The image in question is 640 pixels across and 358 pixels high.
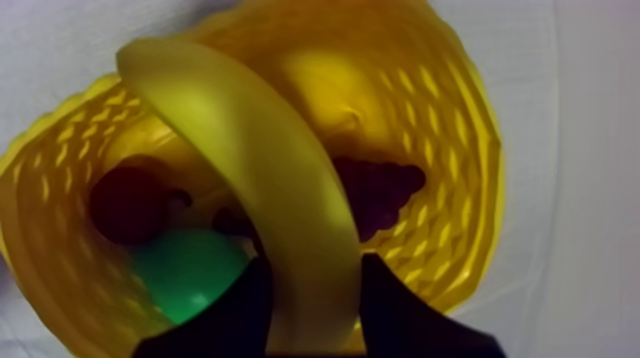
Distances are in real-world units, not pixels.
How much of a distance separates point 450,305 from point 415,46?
5.53 inches

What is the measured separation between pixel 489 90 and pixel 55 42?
0.310 meters

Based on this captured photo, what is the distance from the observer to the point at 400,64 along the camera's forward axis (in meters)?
0.187

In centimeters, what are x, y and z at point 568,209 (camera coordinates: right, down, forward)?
(24.3, 3.0, 32.1)

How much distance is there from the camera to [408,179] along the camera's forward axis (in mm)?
222

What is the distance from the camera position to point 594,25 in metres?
0.235

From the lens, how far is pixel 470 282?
193 millimetres

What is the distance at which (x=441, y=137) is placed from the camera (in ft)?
0.648

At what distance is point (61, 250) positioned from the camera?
14.8 centimetres

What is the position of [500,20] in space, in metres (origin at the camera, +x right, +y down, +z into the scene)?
(0.134, -0.126, 0.250)

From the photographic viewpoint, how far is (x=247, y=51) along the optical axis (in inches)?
7.97

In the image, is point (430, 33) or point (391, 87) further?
point (391, 87)

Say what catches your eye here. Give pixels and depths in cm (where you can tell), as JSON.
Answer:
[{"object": "banana", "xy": [239, 152]}, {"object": "green pear", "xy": [186, 272], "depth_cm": 18.0}, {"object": "grapes", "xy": [376, 190], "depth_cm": 21.6}]

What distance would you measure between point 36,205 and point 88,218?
4.1 cm

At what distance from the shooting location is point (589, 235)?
0.300 m

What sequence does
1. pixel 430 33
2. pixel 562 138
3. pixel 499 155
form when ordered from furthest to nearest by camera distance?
1. pixel 562 138
2. pixel 499 155
3. pixel 430 33

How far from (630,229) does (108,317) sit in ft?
1.309

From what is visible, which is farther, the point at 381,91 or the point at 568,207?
the point at 568,207
